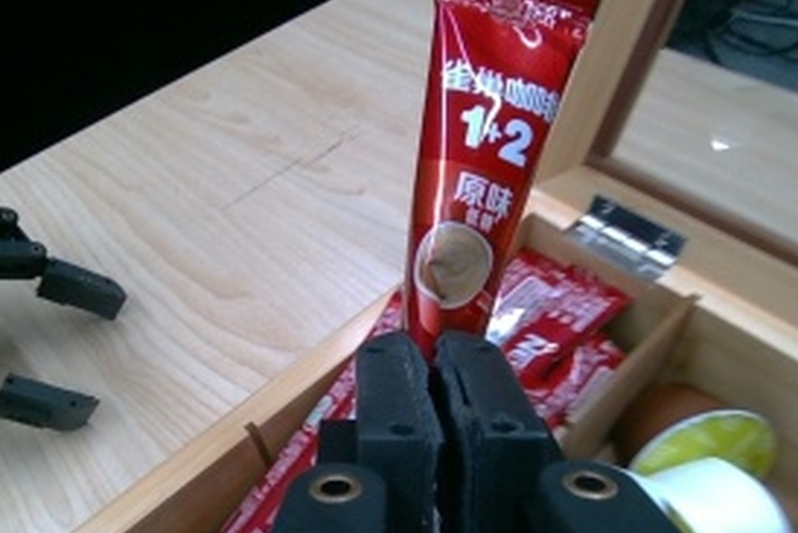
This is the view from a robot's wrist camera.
How wide is the metal hinge @ x=624, y=237, for grasping purposes, in cm? Leave out the unit.
Answer:
1.9
The metal hinge @ x=624, y=237 length, in cm? Leave out the unit.
Answer:
3.8
Compute the depth of the metal hinge @ x=624, y=237 in camera coordinates. [cm] Leave out the unit.
Answer:
23.5
